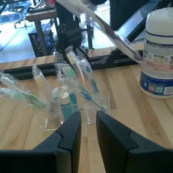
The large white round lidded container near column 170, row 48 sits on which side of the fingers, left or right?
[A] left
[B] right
B
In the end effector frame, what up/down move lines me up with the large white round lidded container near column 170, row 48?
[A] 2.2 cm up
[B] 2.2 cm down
A
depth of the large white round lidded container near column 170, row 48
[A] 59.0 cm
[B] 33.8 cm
B
